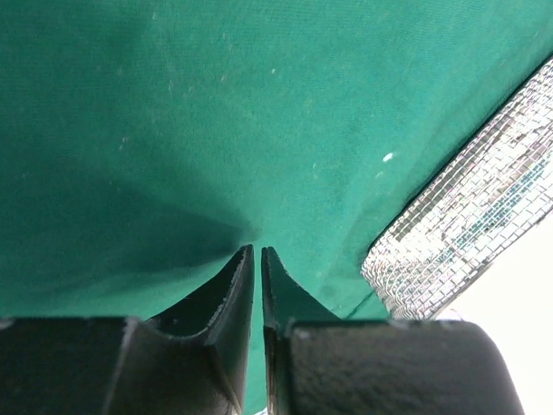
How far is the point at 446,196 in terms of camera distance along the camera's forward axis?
0.256 m

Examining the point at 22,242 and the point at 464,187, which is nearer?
the point at 22,242

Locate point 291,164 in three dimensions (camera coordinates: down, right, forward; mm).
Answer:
(-16, 6, 136)

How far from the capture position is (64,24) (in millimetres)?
61

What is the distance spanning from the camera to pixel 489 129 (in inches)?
9.64

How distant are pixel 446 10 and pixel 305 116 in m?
0.064

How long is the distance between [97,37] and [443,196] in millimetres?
246

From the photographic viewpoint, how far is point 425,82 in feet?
0.501

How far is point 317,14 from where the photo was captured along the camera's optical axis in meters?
0.093

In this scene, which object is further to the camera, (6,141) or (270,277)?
(270,277)

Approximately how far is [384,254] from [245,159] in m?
0.191

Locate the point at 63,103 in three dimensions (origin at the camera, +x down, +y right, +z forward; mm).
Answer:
(-21, -43, 70)

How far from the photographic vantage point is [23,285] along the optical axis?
96mm

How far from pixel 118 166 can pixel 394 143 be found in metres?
0.131

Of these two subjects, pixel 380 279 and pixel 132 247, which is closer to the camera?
pixel 132 247

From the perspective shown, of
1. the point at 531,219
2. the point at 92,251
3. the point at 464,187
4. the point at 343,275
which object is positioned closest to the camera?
the point at 92,251

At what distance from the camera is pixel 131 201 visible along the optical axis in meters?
0.100

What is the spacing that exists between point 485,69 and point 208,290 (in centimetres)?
17.9

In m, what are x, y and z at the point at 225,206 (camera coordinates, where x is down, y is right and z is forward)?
(0.000, -0.018, 0.128)

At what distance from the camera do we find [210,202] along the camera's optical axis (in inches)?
4.80

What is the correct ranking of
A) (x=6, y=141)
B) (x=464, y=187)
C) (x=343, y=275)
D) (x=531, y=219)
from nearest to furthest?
(x=6, y=141)
(x=531, y=219)
(x=464, y=187)
(x=343, y=275)

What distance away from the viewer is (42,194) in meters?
0.081
